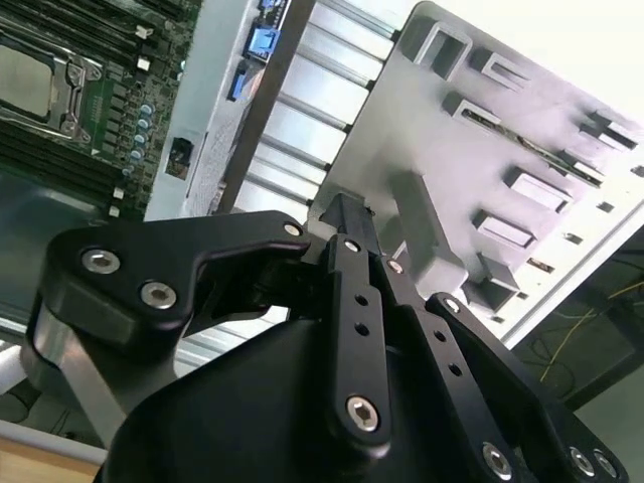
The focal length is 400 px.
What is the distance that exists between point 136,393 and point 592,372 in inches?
82.67

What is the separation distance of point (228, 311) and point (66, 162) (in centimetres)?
31.7

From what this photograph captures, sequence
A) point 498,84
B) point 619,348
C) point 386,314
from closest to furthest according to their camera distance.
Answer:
1. point 386,314
2. point 498,84
3. point 619,348

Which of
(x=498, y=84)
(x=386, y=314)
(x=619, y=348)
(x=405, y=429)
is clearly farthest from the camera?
(x=619, y=348)

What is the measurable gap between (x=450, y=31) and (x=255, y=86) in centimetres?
13.6

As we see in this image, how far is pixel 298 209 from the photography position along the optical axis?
1.257 feet

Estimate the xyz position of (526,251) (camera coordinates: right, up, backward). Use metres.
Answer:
(0.202, -0.012, -0.388)

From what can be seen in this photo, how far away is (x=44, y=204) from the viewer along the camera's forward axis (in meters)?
0.347

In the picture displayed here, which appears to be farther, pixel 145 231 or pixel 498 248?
pixel 498 248

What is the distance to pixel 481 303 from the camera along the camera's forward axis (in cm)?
38.5

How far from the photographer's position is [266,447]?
2.39 inches

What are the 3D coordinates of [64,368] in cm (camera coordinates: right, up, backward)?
(-4.9, -2.5, -7.5)

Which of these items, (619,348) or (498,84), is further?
(619,348)

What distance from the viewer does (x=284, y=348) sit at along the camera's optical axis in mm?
81

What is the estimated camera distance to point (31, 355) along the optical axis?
0.266ft

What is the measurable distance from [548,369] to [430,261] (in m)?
1.793

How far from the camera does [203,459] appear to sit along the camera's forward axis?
5.5 cm

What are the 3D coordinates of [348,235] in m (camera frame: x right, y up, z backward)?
(0.009, 0.001, -0.130)

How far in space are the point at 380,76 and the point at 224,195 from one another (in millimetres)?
166

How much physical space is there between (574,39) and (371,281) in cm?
29.4

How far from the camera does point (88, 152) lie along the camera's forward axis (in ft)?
1.112

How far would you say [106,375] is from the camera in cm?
6.7

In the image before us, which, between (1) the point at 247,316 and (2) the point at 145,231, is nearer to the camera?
(2) the point at 145,231
